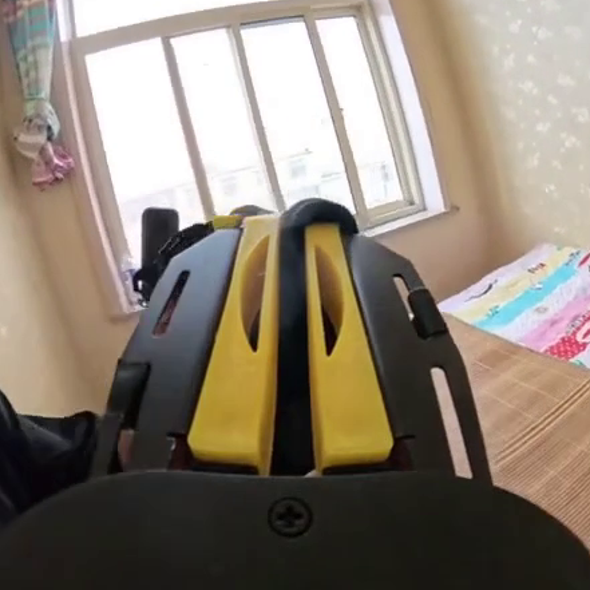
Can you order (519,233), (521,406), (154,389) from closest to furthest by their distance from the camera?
(154,389)
(521,406)
(519,233)

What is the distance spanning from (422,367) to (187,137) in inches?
79.55

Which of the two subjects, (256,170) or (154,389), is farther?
(256,170)

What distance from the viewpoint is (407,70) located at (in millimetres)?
1880

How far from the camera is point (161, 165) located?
181.2 cm

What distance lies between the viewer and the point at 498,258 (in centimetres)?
215.1

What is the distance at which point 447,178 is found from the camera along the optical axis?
2037mm

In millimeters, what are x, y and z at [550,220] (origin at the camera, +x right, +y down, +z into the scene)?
(1365, -347, 1700)

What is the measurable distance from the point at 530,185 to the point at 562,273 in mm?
592

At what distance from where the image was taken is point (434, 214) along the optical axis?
6.705ft

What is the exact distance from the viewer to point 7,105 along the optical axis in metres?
1.31

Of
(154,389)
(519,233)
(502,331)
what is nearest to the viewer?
(154,389)

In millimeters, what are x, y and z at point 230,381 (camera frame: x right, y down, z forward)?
(-13, 18, 74)

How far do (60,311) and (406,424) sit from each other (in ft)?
6.57

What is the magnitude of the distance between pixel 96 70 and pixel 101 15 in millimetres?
354

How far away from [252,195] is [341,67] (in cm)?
99.9

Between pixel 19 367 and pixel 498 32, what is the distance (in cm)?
271.2

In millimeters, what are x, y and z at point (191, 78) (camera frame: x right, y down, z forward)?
(-570, -1165, 1766)

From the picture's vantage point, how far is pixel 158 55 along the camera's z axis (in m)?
1.68

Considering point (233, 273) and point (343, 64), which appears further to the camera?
point (343, 64)

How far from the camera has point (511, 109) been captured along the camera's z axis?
1651 millimetres

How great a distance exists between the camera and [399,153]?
2184 millimetres

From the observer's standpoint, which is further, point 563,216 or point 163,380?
point 563,216
